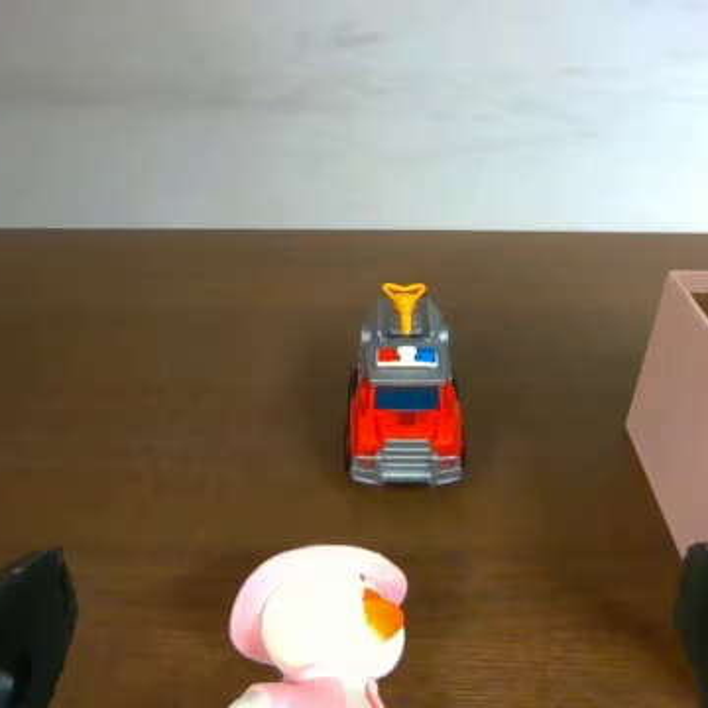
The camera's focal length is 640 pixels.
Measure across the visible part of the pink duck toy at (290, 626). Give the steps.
Real span ≈ 6.9 cm
Opposite edges: (229, 626), (404, 626)
Apparent span = 404 - 229 = 175 px
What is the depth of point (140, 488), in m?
0.34
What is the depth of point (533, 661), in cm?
26.2
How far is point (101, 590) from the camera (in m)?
0.29
